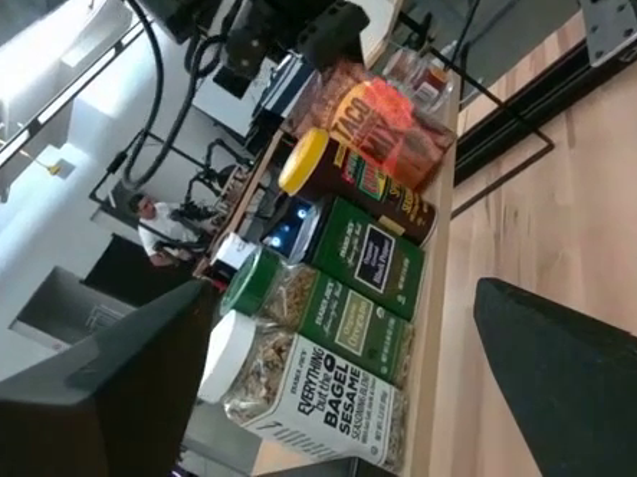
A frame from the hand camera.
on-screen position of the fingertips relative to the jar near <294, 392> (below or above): Above.
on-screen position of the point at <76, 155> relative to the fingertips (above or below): Above.
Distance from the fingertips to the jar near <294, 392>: 12.2 cm.
